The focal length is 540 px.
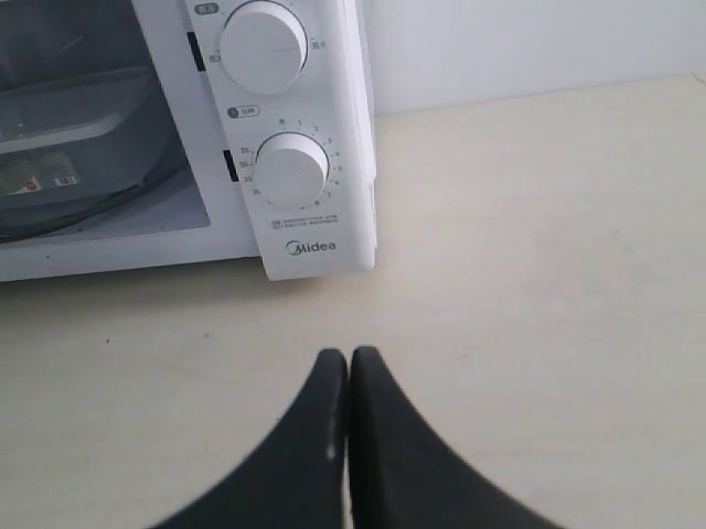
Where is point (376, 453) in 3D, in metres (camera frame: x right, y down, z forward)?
(0.004, 0.030, 0.079)

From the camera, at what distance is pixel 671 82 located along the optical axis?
61.0 centimetres

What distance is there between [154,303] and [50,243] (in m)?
0.092

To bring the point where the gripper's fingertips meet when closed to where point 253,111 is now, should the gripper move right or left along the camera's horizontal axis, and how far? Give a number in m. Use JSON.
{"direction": "left", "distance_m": 0.060}

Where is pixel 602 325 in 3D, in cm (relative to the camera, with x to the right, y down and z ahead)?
(15.5, 5.2, 33.8)

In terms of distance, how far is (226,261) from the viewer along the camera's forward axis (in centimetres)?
45.5

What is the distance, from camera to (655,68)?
0.619 metres

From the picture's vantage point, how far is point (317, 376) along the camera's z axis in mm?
102

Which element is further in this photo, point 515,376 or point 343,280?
point 343,280

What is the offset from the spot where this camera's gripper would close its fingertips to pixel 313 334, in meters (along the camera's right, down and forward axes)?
(-0.027, 0.029, 0.249)

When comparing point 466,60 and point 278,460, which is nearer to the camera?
point 278,460

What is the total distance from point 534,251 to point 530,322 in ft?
0.249

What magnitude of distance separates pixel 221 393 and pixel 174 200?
0.591 ft

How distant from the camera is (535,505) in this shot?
25.6 centimetres

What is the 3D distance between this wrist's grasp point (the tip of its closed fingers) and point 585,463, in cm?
20.1

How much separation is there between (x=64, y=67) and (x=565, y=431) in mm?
528

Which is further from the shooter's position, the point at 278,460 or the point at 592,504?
the point at 592,504

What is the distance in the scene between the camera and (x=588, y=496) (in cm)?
25.5

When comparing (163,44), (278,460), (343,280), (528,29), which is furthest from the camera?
(528,29)

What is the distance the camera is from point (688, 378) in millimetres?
298

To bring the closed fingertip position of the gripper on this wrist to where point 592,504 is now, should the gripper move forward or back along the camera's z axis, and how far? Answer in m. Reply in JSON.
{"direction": "forward", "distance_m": 0.132}

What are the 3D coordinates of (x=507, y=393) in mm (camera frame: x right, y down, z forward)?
(88, 86, 307)

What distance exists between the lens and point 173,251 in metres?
0.419

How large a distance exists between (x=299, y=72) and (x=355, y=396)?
24.1 cm

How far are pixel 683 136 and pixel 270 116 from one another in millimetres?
402

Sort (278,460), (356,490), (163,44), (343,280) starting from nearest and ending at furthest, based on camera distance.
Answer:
1. (278,460)
2. (356,490)
3. (163,44)
4. (343,280)

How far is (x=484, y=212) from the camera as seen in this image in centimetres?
45.8
